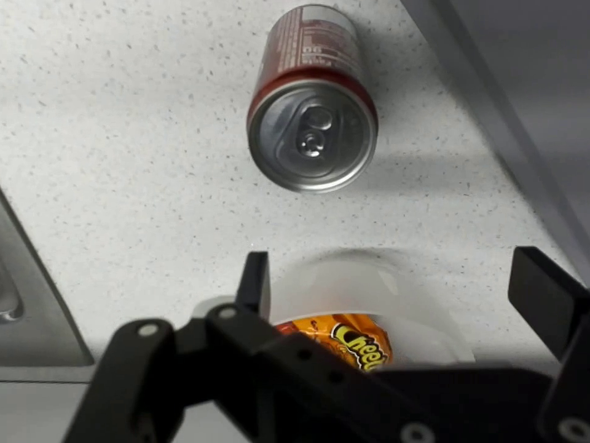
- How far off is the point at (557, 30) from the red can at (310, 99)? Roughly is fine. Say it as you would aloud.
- seventeen centimetres
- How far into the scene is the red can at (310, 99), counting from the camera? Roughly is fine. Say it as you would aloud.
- seventeen centimetres
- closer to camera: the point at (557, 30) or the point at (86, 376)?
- the point at (557, 30)
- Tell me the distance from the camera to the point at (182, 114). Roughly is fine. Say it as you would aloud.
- twenty-nine centimetres
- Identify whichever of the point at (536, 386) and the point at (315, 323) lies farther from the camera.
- the point at (315, 323)
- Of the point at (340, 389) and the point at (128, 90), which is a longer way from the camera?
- the point at (128, 90)
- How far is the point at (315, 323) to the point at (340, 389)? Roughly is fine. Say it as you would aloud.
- twenty-nine centimetres
